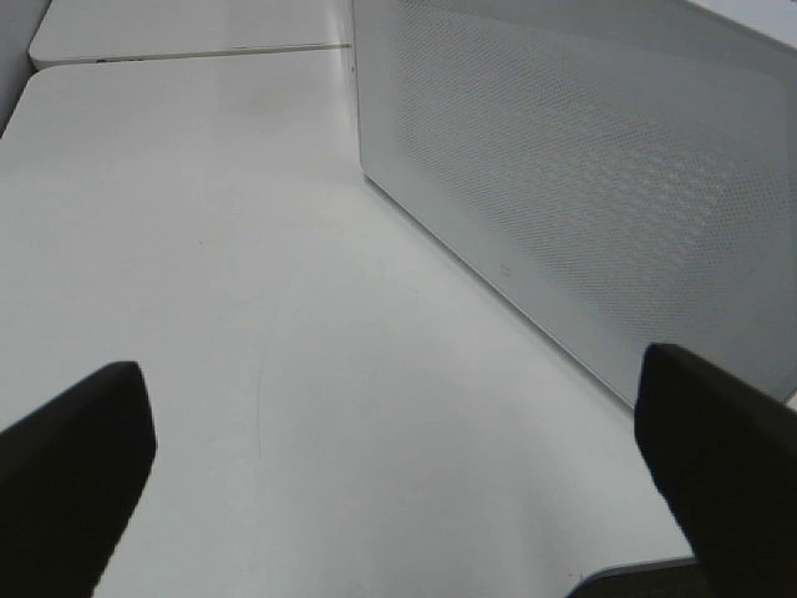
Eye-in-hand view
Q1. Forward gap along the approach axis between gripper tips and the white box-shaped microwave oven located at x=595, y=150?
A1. roughly 0.210m

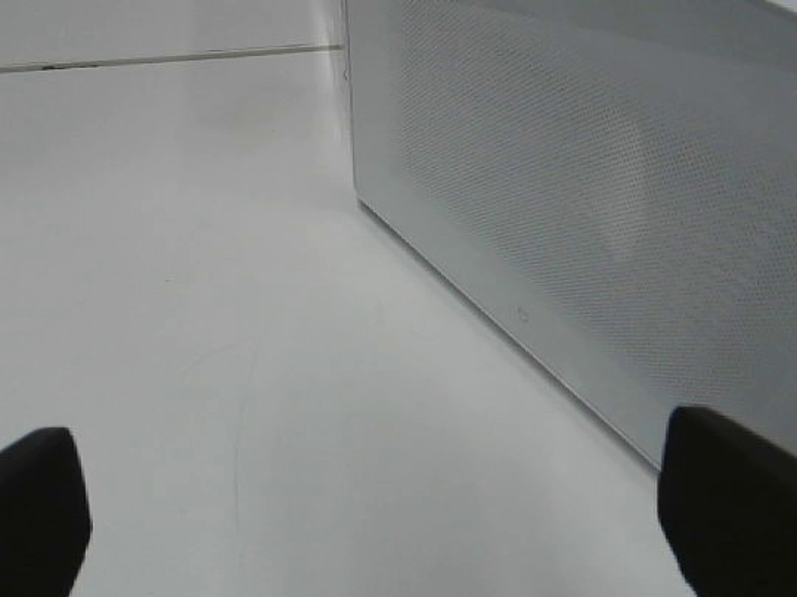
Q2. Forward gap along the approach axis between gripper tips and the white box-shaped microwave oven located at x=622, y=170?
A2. roughly 0.216m

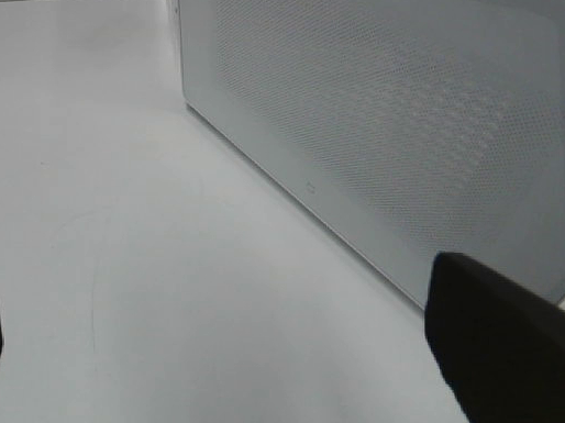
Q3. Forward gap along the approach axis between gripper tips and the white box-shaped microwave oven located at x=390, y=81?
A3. roughly 0.210m

